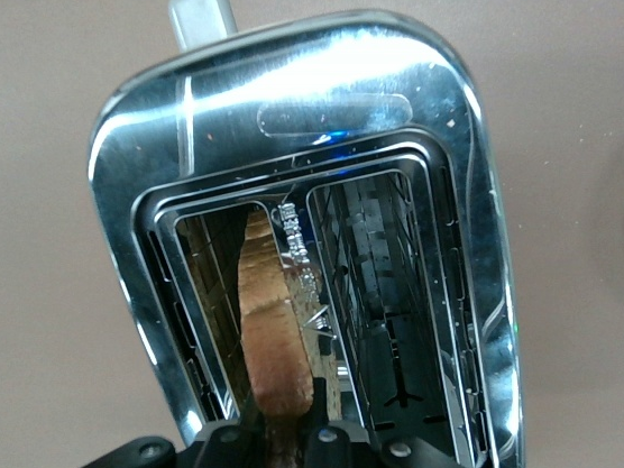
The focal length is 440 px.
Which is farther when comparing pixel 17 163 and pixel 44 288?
pixel 44 288

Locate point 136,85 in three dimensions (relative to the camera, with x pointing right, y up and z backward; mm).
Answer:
(-59, 50, -147)

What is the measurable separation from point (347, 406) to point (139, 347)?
27.2 cm

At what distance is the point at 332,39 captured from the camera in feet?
0.45

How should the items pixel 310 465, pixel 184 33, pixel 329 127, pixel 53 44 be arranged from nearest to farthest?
pixel 310 465 < pixel 329 127 < pixel 184 33 < pixel 53 44

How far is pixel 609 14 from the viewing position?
288mm

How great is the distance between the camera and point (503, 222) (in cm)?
15.7

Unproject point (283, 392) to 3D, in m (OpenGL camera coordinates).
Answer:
(-0.009, -0.048, -0.133)

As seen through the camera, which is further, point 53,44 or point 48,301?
point 48,301

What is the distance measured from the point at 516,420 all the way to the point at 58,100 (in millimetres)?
363

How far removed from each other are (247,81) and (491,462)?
18.6 centimetres

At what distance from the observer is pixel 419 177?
0.15 metres

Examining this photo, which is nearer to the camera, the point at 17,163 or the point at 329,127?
the point at 329,127

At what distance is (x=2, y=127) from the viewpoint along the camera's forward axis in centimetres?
33.8

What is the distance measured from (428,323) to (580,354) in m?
0.28

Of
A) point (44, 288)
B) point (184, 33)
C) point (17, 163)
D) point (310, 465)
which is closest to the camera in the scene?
point (310, 465)

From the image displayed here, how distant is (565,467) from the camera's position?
40.2 centimetres

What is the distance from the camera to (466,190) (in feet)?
0.49

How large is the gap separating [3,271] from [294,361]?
357 millimetres

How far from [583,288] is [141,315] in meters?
0.34

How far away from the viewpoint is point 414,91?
0.14 meters

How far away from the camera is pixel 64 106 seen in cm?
33.0

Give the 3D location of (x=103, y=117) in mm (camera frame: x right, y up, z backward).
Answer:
(-72, 41, -151)
